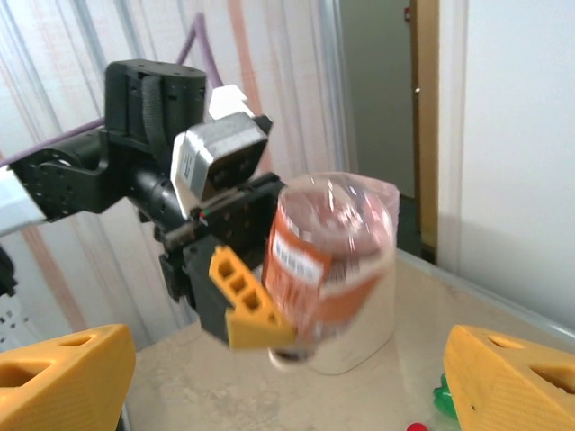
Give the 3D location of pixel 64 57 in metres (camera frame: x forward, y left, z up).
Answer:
(0.631, 0.403, 0.286)

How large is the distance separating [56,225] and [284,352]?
67.3 cm

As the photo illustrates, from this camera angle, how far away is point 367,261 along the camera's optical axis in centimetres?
15.7

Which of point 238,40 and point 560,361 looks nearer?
point 560,361

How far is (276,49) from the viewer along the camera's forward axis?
2.734ft

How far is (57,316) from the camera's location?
75.2 centimetres

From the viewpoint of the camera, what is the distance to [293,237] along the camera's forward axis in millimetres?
156

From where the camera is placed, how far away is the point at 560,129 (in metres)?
0.61

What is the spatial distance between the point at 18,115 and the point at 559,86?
93.2 centimetres

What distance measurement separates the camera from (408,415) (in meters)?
0.56

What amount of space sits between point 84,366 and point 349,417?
0.59 meters

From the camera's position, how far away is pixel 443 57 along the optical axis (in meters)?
0.74

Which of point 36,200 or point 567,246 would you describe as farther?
point 567,246

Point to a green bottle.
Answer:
(445, 396)

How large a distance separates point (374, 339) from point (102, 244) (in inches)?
23.57

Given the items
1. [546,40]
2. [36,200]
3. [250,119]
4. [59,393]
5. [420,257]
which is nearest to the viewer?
[59,393]

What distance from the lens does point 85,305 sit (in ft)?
2.54

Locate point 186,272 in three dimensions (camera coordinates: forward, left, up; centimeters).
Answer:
(22.3, 6.3, -3.6)
